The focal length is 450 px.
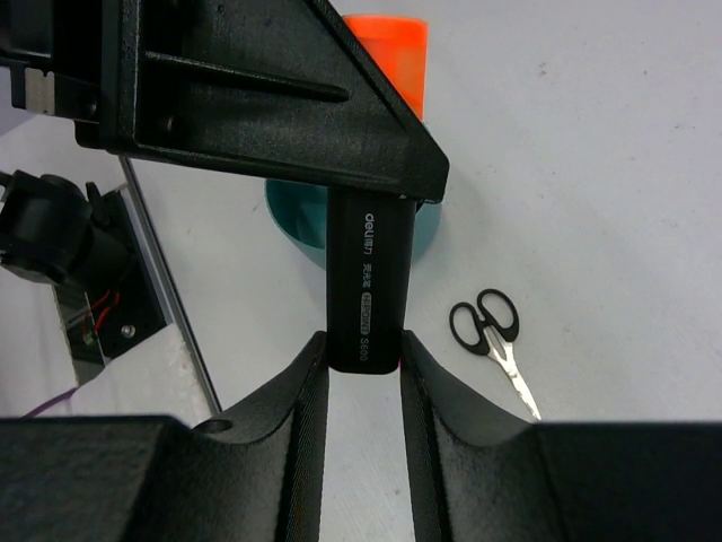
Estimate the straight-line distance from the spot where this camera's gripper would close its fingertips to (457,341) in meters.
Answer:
0.262

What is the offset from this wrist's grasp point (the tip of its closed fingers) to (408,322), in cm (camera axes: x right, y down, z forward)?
(3.7, 2.3, 26.2)

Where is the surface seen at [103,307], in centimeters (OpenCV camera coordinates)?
(-28.6, 3.2, 47.1)

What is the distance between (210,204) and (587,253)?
1.306ft

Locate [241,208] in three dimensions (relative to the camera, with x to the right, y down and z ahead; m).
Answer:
(-0.143, -0.078, 0.495)

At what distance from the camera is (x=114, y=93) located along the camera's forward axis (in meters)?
0.096

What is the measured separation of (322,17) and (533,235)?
35.1 cm

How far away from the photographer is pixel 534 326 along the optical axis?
386 mm

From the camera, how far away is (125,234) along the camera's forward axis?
50.0cm

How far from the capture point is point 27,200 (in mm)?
360

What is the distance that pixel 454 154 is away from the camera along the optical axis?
46.0cm

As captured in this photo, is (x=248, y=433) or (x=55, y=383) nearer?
(x=248, y=433)

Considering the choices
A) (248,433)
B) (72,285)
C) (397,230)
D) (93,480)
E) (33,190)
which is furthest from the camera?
(72,285)

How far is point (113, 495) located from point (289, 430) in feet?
0.144

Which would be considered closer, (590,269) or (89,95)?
(89,95)

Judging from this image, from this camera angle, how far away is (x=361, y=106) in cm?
11.1

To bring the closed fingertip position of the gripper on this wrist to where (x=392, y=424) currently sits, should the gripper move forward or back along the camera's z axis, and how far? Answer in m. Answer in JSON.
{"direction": "forward", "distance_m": 0.236}

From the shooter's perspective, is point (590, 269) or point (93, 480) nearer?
point (93, 480)

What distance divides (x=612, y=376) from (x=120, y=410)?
1.500 ft

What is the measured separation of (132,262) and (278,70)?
0.445 metres

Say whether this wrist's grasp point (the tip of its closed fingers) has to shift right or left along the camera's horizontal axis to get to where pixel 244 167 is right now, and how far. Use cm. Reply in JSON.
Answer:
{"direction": "left", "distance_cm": 2.9}

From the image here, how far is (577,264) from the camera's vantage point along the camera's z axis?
0.396m

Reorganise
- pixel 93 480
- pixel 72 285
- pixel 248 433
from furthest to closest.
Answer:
1. pixel 72 285
2. pixel 248 433
3. pixel 93 480

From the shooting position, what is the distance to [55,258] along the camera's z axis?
37.8 cm

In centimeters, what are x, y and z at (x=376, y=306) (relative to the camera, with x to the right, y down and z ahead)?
(0.2, 0.9, 13.3)

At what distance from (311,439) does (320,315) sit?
1.117ft

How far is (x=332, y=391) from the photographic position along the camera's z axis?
15.98 inches
